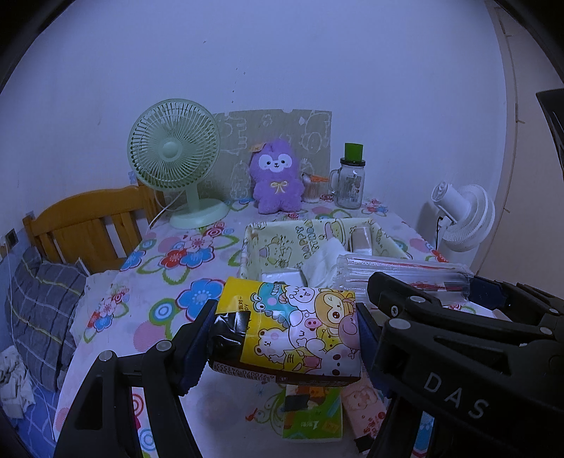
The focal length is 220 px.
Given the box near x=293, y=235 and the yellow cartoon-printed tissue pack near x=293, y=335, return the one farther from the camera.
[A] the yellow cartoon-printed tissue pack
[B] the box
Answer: B
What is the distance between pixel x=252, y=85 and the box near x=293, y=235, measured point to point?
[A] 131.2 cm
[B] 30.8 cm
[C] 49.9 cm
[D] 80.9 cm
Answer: C
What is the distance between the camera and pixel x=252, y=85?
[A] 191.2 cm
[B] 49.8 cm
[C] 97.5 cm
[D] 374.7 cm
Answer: B
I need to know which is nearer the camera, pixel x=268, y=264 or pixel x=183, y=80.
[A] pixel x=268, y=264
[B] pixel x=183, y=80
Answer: A
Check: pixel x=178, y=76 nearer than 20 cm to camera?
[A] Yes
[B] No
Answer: B
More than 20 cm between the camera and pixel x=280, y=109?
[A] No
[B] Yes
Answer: B
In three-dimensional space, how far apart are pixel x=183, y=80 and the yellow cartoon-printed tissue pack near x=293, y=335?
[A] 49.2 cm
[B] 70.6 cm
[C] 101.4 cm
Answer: B
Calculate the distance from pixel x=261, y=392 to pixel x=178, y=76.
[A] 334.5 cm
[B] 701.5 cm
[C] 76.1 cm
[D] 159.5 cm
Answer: C
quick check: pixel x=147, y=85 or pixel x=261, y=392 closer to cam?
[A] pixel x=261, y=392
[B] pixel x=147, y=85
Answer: A
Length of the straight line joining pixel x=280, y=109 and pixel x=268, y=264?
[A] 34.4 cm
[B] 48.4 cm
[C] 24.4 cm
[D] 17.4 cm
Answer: B
